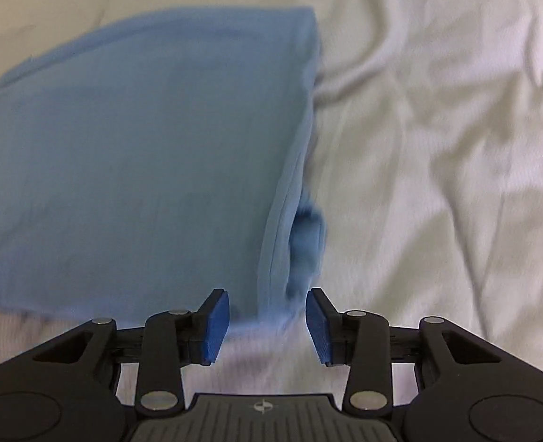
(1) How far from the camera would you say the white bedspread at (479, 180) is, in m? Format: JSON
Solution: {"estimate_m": 0.199}
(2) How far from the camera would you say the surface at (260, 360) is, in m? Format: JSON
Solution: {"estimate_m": 0.183}
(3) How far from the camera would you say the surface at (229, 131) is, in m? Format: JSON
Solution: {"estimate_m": 0.245}
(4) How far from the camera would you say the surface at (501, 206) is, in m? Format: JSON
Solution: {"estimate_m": 0.190}
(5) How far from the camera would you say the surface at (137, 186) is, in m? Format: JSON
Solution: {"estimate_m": 0.241}
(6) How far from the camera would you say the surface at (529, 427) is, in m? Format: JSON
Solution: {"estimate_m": 0.042}
